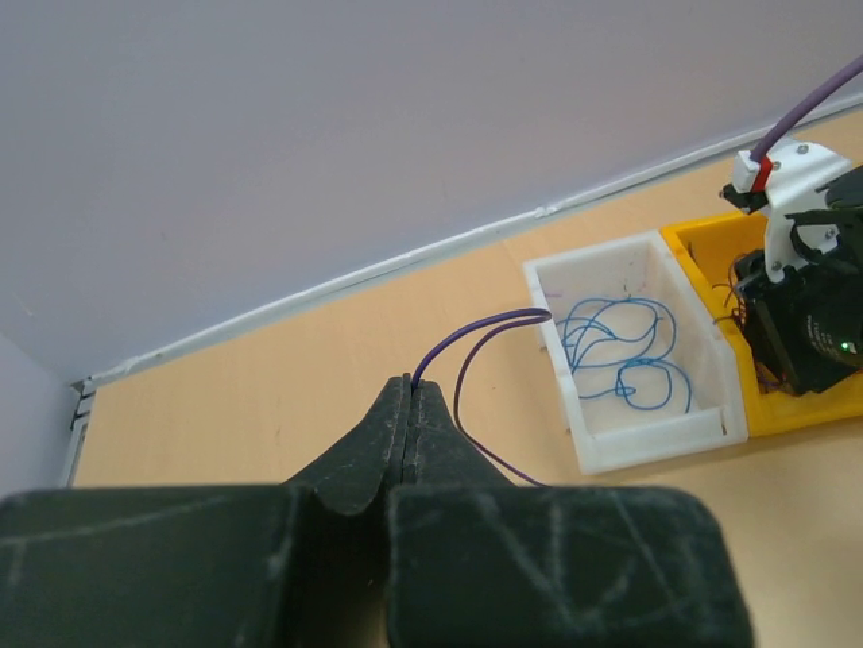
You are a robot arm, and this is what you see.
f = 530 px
The white bin seen at (615,435) or the yellow bin seen at (705,246): which one is nearer the camera?
(A) the yellow bin
(B) the white bin
B
Before I do anything, I need to know how wide the white bin seen at (615,435) is.
(A) 12 centimetres
(B) 7 centimetres
A
